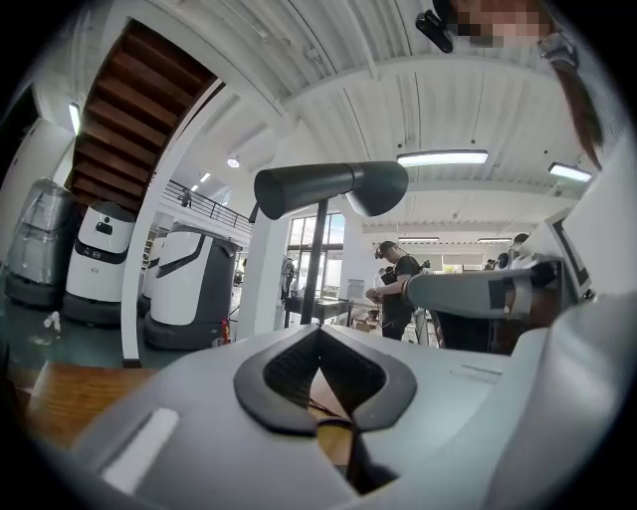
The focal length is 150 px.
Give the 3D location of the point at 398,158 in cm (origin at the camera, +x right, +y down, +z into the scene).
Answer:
(96.7, -112.3, 150.8)

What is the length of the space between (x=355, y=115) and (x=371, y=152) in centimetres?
63.3

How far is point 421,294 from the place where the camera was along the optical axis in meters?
0.10

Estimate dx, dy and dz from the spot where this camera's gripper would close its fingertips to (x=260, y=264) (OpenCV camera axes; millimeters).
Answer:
(-460, 43, 1016)

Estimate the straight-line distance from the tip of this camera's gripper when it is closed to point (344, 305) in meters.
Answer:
1.94

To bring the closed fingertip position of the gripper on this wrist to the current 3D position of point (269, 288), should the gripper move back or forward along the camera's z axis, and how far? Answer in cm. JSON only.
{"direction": "forward", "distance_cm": 104.2}

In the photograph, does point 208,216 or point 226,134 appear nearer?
point 226,134

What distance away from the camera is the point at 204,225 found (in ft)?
17.19

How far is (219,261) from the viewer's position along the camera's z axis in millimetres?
1209

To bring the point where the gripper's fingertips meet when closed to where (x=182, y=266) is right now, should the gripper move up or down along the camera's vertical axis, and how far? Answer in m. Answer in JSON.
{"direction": "down", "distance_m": 0.061}

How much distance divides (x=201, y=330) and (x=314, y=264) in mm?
1448

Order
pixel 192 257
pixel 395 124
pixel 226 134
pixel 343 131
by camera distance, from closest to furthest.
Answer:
pixel 192 257 < pixel 395 124 < pixel 343 131 < pixel 226 134

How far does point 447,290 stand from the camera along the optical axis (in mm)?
89

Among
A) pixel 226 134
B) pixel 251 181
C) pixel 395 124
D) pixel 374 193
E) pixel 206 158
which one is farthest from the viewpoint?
pixel 251 181

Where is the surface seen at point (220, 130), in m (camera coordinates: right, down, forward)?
(-3.399, -4.223, 3.812)

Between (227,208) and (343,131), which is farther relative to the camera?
(227,208)

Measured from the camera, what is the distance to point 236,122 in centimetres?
356.4

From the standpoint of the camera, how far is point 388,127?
128.8 centimetres

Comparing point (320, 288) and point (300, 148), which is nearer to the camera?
point (300, 148)

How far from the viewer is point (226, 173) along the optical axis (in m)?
6.02

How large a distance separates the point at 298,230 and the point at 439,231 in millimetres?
6899

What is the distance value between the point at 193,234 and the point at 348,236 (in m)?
6.21

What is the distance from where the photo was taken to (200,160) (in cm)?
502.2

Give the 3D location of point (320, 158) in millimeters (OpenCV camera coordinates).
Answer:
(42, -1386, 2019)

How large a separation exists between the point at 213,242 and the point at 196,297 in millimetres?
492

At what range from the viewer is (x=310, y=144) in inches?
69.56

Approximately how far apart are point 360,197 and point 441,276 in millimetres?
198
